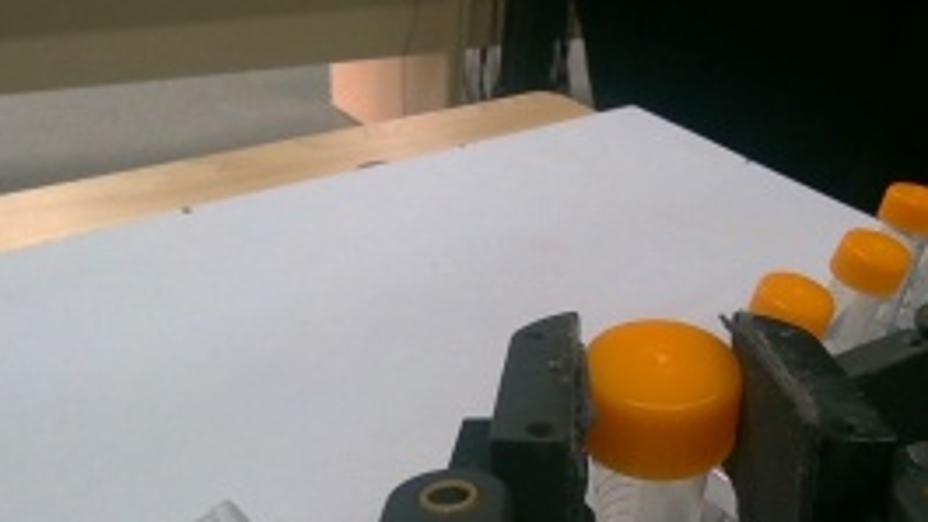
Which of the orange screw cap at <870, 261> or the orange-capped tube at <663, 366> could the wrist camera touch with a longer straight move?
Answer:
The orange screw cap.
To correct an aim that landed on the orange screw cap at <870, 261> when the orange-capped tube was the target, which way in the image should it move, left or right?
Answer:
Left.
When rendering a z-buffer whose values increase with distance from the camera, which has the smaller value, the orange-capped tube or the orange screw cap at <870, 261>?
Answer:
The orange-capped tube.
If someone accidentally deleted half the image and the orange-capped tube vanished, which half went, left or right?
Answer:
Right.
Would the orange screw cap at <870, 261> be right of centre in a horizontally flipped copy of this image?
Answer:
No.
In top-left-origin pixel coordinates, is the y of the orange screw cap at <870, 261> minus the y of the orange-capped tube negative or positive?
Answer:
Negative.
